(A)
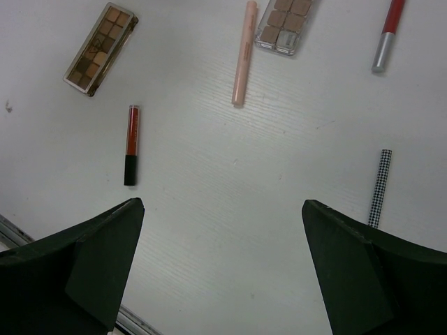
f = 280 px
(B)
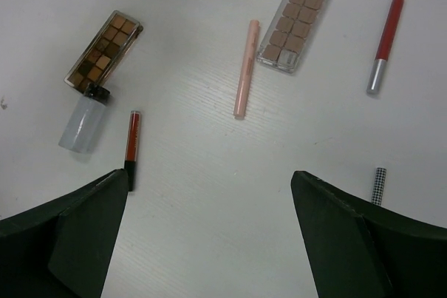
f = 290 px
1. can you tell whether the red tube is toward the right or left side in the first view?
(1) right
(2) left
(2) left
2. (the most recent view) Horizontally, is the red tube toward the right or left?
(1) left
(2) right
(2) right
